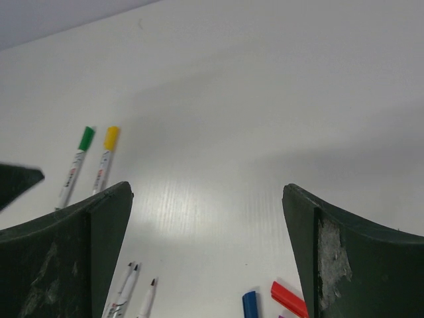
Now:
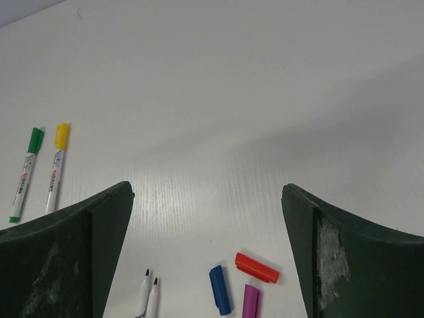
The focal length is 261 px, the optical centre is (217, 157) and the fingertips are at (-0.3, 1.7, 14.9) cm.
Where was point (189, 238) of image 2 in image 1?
[225, 258]
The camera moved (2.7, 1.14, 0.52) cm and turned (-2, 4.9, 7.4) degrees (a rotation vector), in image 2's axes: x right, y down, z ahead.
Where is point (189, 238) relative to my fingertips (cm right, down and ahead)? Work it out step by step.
Match in image 1: (225, 258)
Lens distortion: small
Without the rotation = (225, 258) rotated by (2, -4.9, -7.4) degrees = (215, 247)
Disparity in x = 215 - 189 = 26 px
Pixels from centre = 215 - 217 = -2 px
Depth = (focal length × move right - pixels from centre × move ahead) / disparity = (261 × 2.7 - (-2) × 0.52) / 26 = (704.7 - (-1.04)) / 26 = 705.74 / 26 = 27.1 cm
Right of the camera = (x - centre x) × depth / focal length = (189 - 217) × 27.1 / 261 = -2.9 cm
Down from the camera = (y - centre y) × depth / focal length = (238 - 157) × 27.1 / 261 = 8.4 cm
Offset = (right, down, depth) - fingertips = (-2.9, 8.4, 27.1) - (-0.3, 1.7, 14.9) = (-2.6, 6.7, 12.2) cm
Would the fingertips close on that exact spot? no
